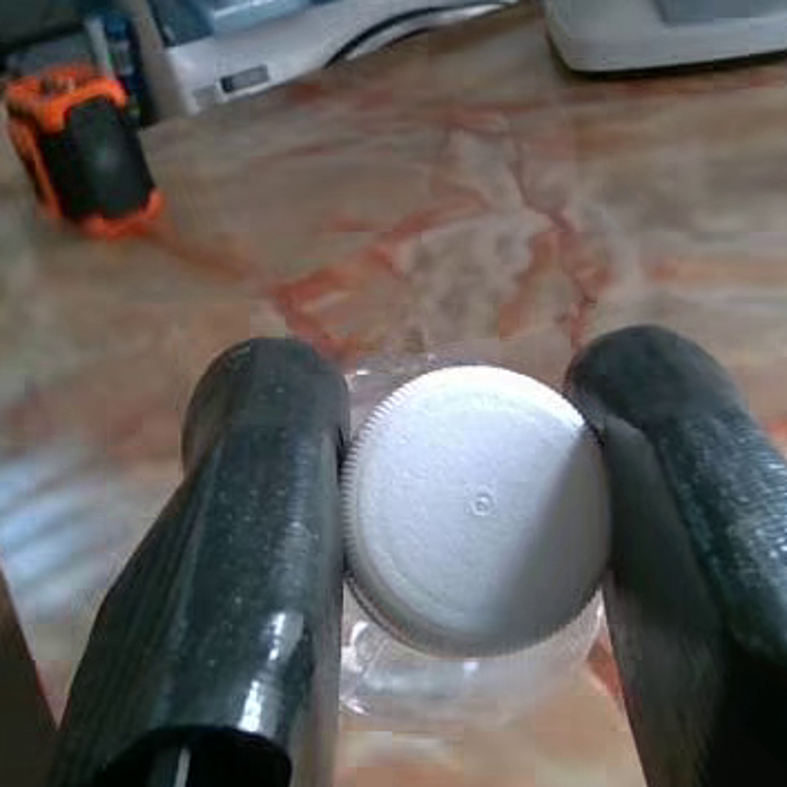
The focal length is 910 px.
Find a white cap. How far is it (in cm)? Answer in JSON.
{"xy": [473, 478], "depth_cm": 8.8}
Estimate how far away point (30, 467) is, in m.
0.389
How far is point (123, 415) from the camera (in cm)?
41.0
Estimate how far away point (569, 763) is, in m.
0.237
